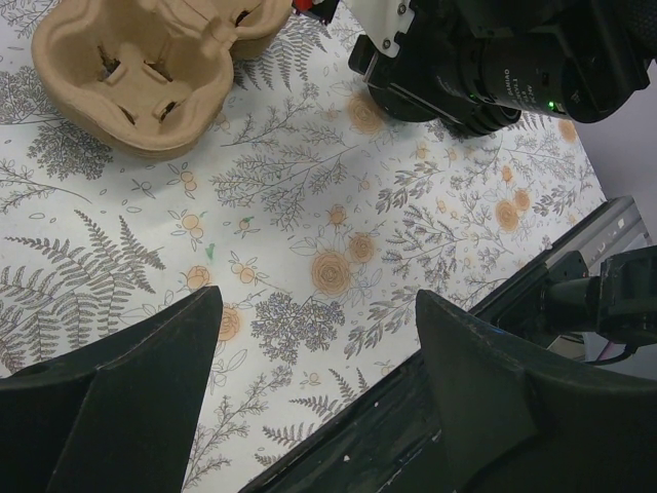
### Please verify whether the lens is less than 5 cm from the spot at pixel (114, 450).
no

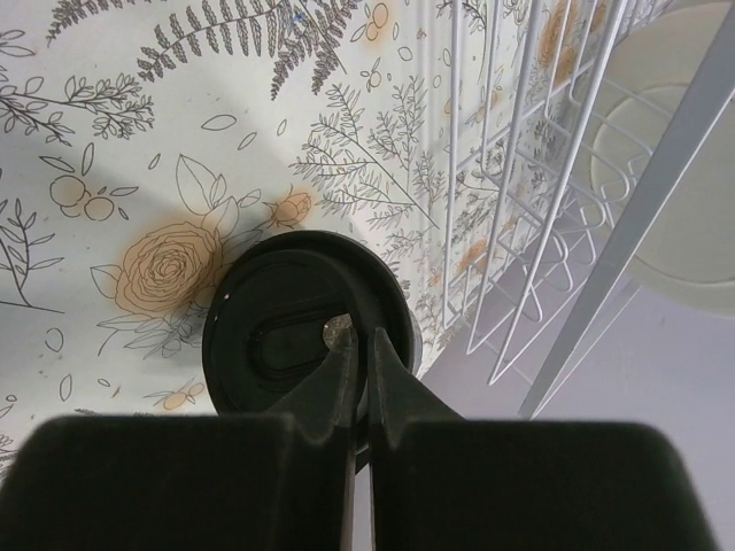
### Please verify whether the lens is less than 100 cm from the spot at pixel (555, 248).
yes

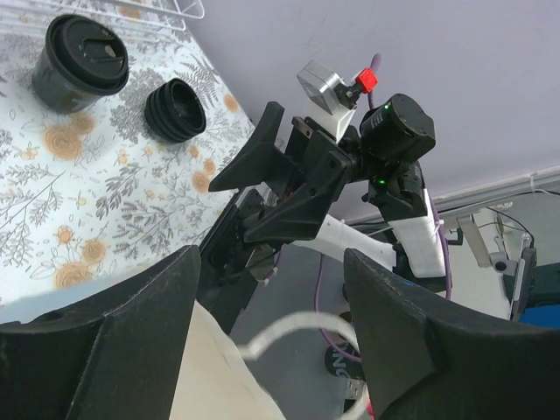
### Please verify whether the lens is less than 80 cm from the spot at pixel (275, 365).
yes

